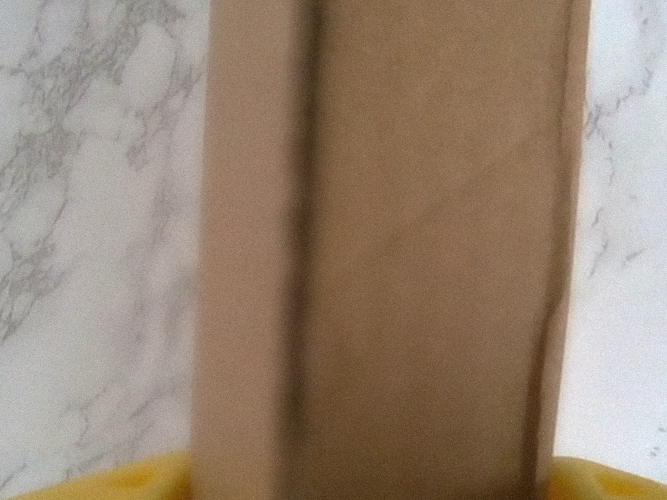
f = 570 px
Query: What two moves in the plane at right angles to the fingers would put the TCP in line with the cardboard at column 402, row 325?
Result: Right: 0.3 centimeters, up: 3.3 centimeters.
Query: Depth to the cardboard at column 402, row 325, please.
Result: Roughly 7.7 centimeters.
